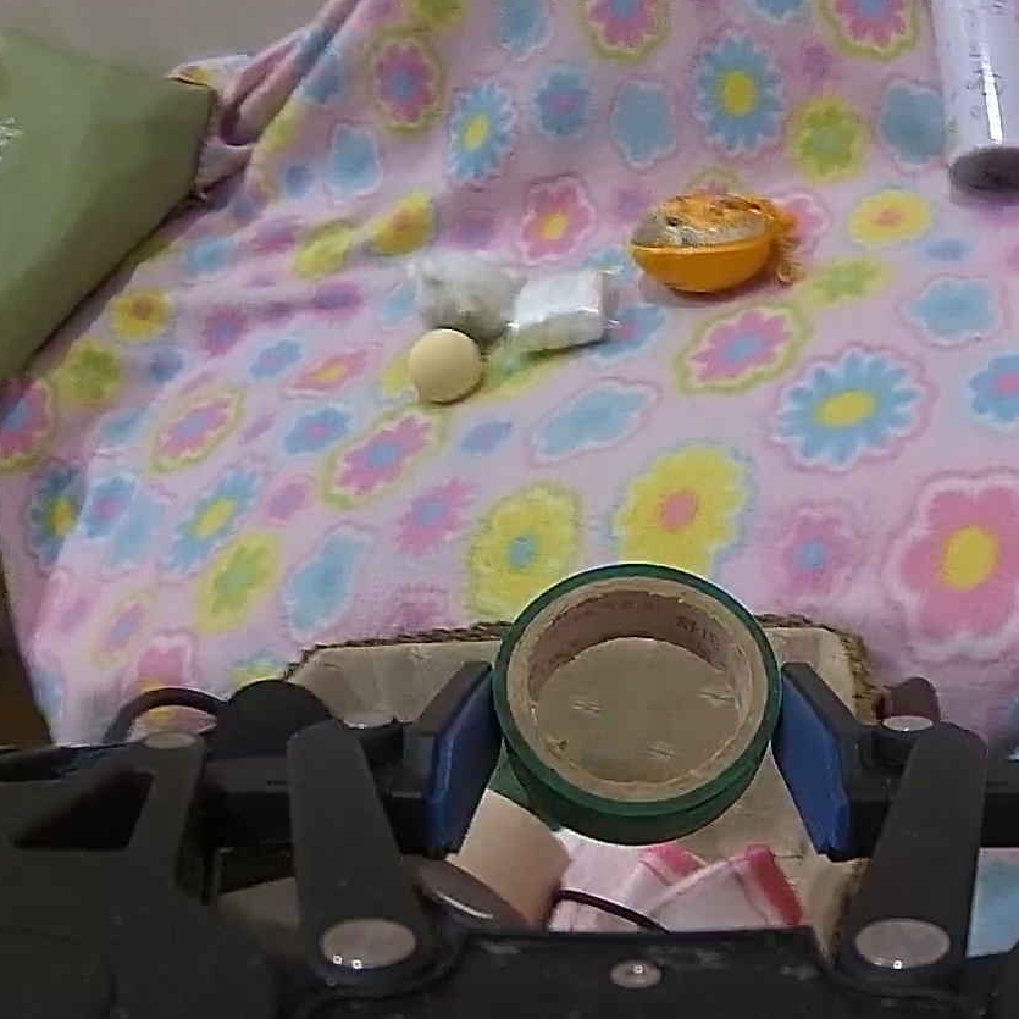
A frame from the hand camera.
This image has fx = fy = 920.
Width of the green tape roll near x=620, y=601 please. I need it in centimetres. 4 centimetres
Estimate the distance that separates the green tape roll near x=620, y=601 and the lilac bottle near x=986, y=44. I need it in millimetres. 462 millimetres
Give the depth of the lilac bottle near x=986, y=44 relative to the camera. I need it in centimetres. 46 centimetres
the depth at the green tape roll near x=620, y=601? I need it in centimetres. 14 centimetres
